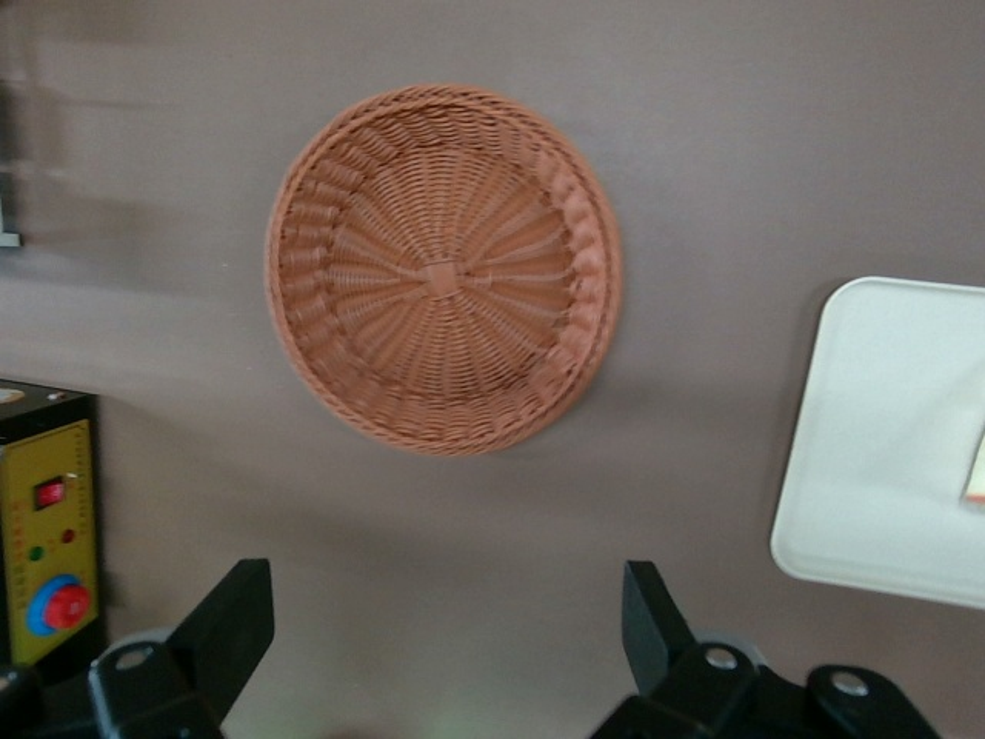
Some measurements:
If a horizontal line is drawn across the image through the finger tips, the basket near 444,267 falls above it.
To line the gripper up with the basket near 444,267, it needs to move 3.1 cm left.
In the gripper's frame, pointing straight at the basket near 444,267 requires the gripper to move up.
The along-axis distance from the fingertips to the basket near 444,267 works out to 37.1 cm.
